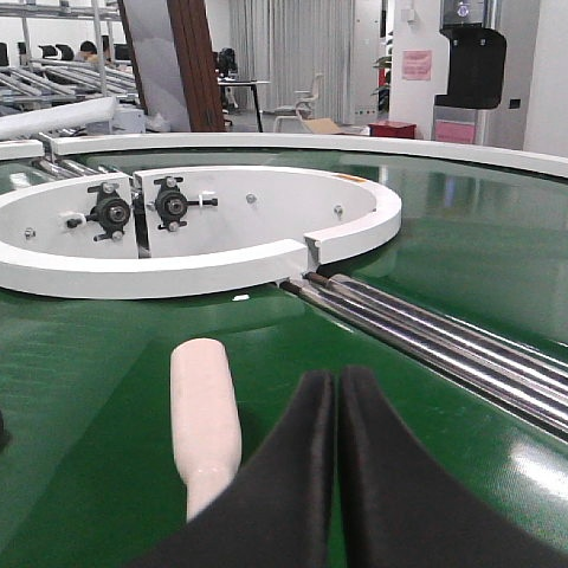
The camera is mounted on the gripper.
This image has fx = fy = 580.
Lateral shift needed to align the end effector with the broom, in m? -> Left 0.070 metres.
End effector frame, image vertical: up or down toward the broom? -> Down.
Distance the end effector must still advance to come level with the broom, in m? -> 0.181 metres.
